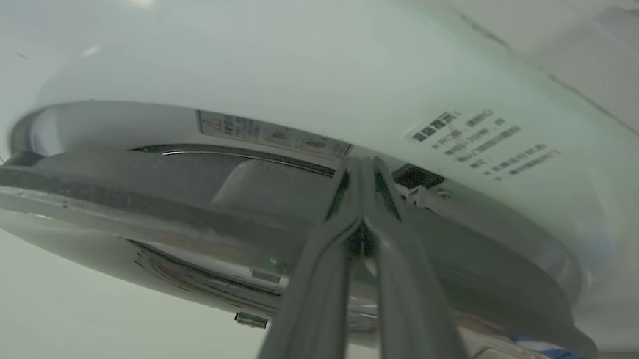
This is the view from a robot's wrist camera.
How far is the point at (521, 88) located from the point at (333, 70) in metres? About 0.058 metres, straight-line.
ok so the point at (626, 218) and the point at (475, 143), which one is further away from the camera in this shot The farther one is the point at (626, 218).
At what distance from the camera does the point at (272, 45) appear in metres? Estimated at 0.110 metres.
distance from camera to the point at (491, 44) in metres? Looks like 0.094 metres.
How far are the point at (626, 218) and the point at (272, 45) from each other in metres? About 0.167 metres.
